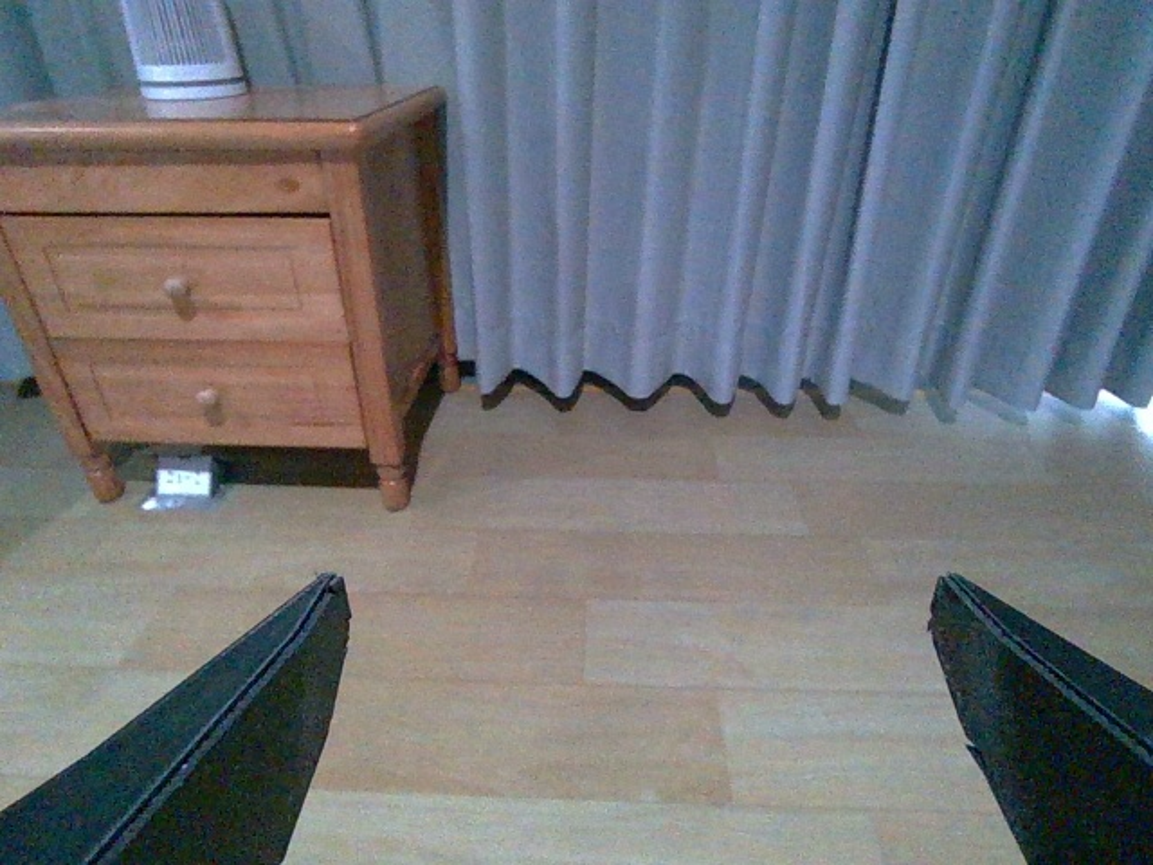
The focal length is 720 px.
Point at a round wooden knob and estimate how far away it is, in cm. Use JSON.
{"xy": [177, 287], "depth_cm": 81.3}
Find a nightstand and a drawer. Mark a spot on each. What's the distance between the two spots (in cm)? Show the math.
Nightstand: at (226, 265), depth ≈ 80.4 cm
Drawer: at (105, 278), depth ≈ 81.6 cm
Offset in the image plane ≈ 14.6 cm
Depth offset = 81.6 − 80.4 = 1.2 cm
Total distance = √(offset in the image plane² + depth offset²) = √(14.6² + 1.2²) = 14.6 cm
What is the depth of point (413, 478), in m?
1.087
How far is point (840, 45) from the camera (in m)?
0.862
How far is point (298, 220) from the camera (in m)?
0.779
